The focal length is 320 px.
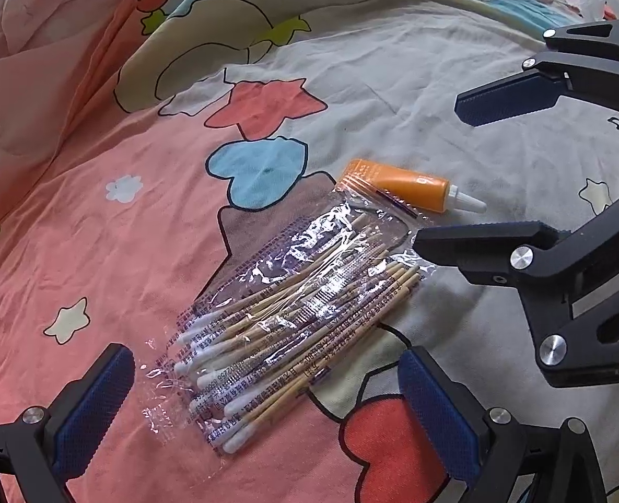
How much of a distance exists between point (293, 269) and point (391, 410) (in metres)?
0.069

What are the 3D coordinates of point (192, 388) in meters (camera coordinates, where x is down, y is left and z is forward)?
(0.054, 0.045, 0.112)

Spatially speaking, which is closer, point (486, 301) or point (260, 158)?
point (486, 301)

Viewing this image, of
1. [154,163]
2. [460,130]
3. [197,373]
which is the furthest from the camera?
[154,163]

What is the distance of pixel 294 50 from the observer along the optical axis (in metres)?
0.252

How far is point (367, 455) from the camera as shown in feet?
0.313

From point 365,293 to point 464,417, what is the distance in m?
0.064

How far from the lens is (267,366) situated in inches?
4.45

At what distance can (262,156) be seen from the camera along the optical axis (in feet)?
0.592

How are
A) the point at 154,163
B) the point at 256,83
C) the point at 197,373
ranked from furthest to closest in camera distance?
the point at 256,83, the point at 154,163, the point at 197,373

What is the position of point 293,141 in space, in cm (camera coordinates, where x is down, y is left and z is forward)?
(-6.6, 0.8, 18.4)

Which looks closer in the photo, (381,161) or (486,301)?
(486,301)

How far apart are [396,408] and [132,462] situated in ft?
0.352

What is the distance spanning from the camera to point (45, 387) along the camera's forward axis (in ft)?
0.383

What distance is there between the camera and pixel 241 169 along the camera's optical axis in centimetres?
17.7

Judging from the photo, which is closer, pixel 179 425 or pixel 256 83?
pixel 179 425

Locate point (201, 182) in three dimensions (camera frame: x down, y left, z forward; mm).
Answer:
(-41, 62, 177)

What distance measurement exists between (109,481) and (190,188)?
16.1cm

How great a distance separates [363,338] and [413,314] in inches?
0.87

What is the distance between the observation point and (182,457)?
99mm

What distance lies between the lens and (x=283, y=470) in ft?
0.311

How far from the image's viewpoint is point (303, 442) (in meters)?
0.100

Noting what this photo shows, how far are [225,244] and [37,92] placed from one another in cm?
26.2
